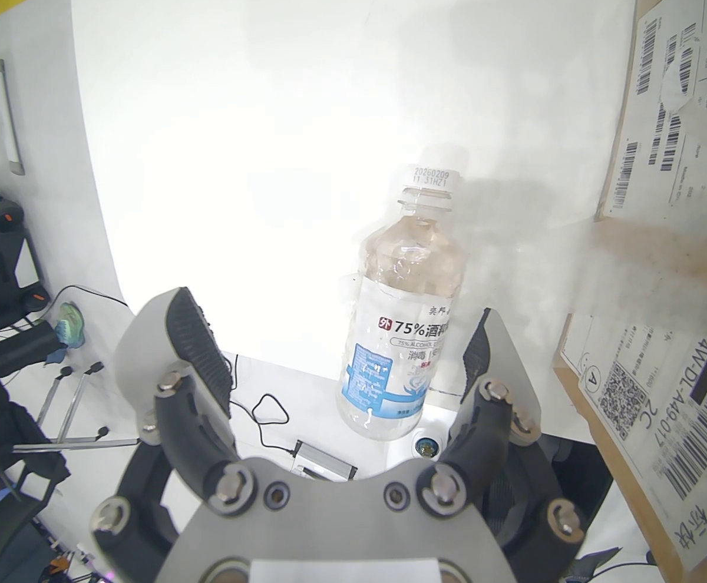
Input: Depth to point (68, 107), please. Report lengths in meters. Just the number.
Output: 0.945
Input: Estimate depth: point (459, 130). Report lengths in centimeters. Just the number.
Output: 17.4
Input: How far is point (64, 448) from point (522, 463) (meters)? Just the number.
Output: 1.957
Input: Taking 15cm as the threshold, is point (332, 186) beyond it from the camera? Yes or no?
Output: yes
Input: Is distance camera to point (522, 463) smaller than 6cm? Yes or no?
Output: no
